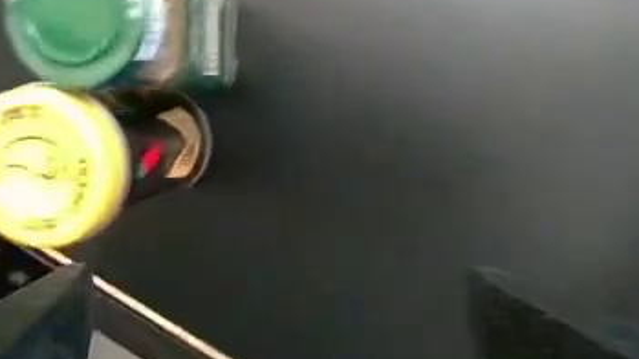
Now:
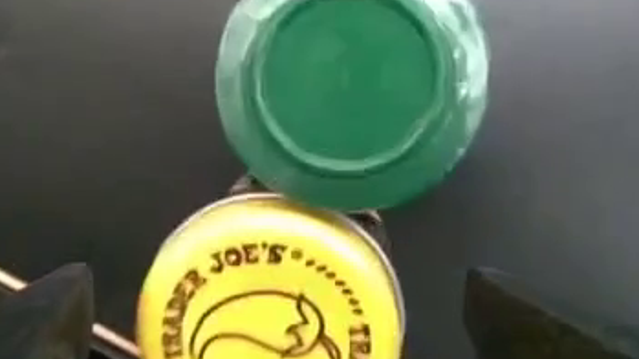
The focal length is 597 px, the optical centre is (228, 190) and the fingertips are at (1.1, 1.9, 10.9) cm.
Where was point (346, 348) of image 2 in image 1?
[74, 169]
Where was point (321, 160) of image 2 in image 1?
[63, 57]
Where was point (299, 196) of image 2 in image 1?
[55, 79]
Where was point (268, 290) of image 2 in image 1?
[33, 135]
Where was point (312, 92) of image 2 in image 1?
[55, 17]
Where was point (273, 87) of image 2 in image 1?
[36, 15]
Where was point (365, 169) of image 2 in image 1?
[83, 60]
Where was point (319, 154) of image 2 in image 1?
[61, 54]
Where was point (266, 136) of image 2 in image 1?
[34, 46]
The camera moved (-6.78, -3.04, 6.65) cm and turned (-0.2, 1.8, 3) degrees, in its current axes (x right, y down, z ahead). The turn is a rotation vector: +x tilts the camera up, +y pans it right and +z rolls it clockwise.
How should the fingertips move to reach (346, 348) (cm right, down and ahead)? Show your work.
Match in image 1: (74, 169)
Lens distortion: small
Corrected for the turn = (74, 169) rotated by (0.2, -1.8, -3) degrees = (53, 175)
Shift in x = 53 - 346 = -293 px
Pixels from centre = 53 - 228 = -175 px
Depth = (focal length · move right - pixels from centre · move ahead) / shift = (597 · (-6.78) - (-175) · 6.65) / (-293) = (-4047.66 - (-1163.75)) / (-293) = -2883.91 / (-293) = 9.8 cm
Right of the camera = (x - centre x) · depth / focal length = (346 - 228) · 9.8 / 597 = 1.9 cm
Down from the camera = (y - centre y) · depth / focal length = (348 - 190) · 9.8 / 597 = 2.6 cm
Offset = (right, down, depth) - fingertips = (1.9, 2.6, 9.8) - (1.1, 1.9, 10.9) = (0.8, 0.7, -1.1) cm
Would closing now pinch that exact spot? yes
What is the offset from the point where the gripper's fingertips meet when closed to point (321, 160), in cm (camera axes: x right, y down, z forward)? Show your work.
Match in image 1: (63, 57)
Lens distortion: small
Corrected for the turn = (63, 57) rotated by (0.2, -1.8, -3) degrees = (36, 63)
Shift in x = 36 - 321 = -285 px
Pixels from centre = 36 - 228 = -192 px
Depth = (focal length · move right - pixels from centre · move ahead) / shift = (597 · (-6.78) - (-192) · 6.65) / (-285) = (-4047.66 - (-1276.8)) / (-285) = -2770.86 / (-285) = 9.7 cm
Right of the camera = (x - centre x) · depth / focal length = (321 - 228) · 9.7 / 597 = 1.5 cm
Down from the camera = (y - centre y) · depth / focal length = (160 - 190) · 9.7 / 597 = -0.5 cm
Offset = (right, down, depth) - fingertips = (1.5, -0.5, 9.7) - (1.1, 1.9, 10.9) = (0.4, -2.4, -1.2) cm
Would closing now pinch that exact spot? no
